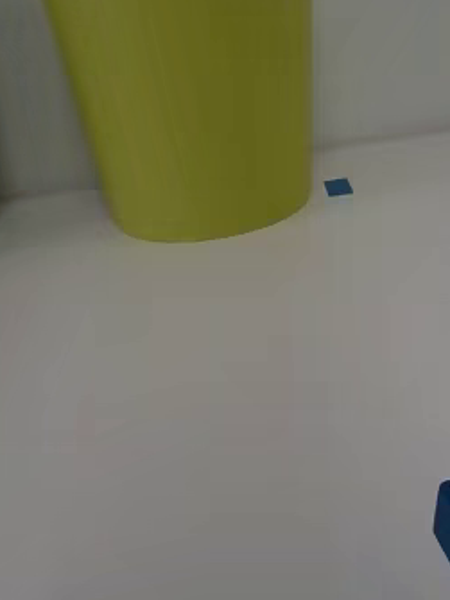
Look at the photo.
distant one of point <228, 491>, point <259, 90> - point <259, 90>
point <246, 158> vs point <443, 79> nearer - point <246, 158>
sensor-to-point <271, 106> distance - 47 centimetres
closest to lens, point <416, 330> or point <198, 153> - point <416, 330>
